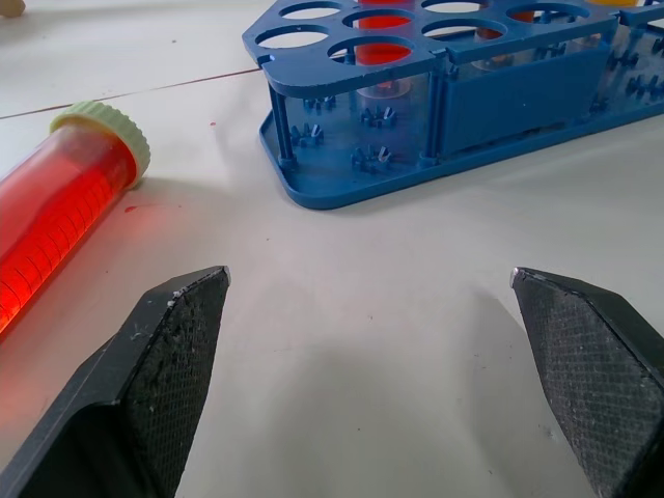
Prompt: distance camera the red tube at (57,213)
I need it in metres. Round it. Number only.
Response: 0.13

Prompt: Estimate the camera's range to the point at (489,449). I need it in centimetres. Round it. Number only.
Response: 8

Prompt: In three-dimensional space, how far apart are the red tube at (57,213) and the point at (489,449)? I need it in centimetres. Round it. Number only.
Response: 14

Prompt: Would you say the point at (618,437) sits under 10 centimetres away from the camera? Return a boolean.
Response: True

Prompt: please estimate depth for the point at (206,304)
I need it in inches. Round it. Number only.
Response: 4

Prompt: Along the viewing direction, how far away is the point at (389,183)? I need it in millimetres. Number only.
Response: 150

